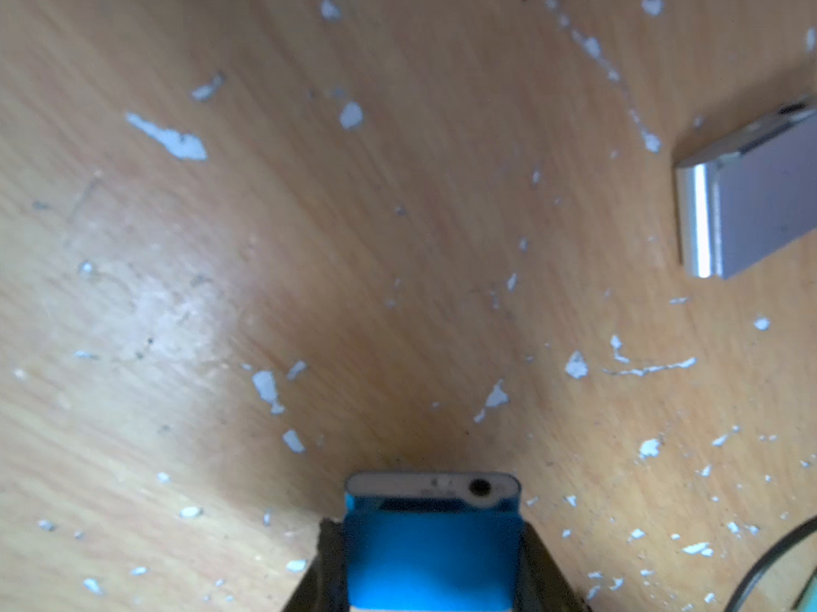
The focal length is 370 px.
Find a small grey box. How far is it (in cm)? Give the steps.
Location: (761, 185)
Edge pixels: (738, 130), (799, 236)
Apparent size = √((799 - 738)² + (236 - 130)²) = 122 px
Real size ≈ 3.1 cm
Depth = focal length · real size / apparent size = 370 · 3.1 / 122 = 9.4 cm
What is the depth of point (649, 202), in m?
0.094
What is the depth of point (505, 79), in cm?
7.5
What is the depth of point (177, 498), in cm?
8.9
